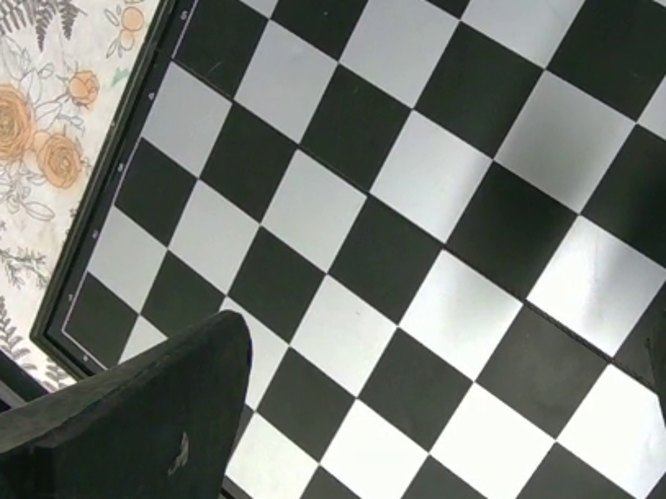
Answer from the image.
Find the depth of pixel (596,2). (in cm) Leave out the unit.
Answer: 21.9
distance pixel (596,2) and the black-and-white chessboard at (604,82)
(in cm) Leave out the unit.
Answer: 2.6
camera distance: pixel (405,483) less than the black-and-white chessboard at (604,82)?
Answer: no
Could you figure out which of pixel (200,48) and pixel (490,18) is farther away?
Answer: pixel (200,48)
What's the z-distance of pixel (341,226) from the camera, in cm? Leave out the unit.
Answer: 27.7
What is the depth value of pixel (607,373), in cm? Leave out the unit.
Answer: 23.1
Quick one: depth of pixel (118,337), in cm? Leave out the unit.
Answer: 34.4
